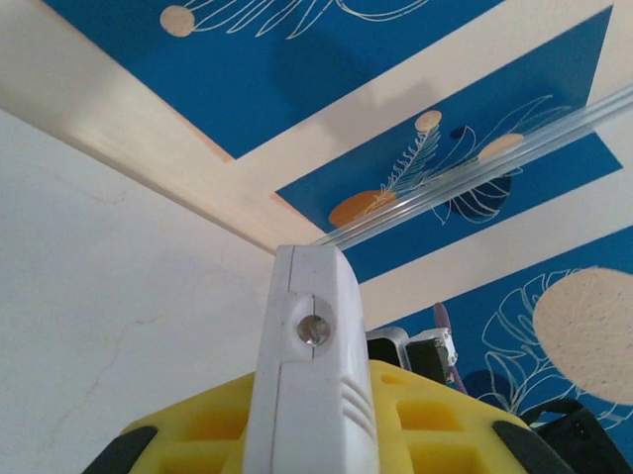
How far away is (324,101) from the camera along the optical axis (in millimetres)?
587

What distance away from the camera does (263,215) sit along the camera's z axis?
80.4 cm

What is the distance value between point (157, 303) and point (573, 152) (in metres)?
0.855

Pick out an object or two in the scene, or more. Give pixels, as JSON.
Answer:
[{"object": "small clear LED", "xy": [316, 330]}]

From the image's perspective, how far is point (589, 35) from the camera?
628 millimetres

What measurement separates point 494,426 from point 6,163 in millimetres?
505

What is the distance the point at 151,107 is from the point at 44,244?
0.712 ft

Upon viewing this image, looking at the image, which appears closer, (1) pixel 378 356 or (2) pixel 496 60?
(1) pixel 378 356

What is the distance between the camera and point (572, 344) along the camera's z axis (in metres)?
0.714

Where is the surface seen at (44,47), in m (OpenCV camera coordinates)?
(-0.288, -0.201, 0.407)

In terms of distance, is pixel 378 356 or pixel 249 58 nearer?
pixel 378 356

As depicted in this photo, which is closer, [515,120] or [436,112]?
[436,112]

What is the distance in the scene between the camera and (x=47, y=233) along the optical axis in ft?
1.354

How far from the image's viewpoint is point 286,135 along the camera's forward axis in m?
0.624

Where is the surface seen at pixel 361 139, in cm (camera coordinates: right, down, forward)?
(7.9, -17.3, 68.7)

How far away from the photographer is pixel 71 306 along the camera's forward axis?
0.401m

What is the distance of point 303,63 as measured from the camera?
520 millimetres

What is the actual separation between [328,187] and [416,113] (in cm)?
22.0
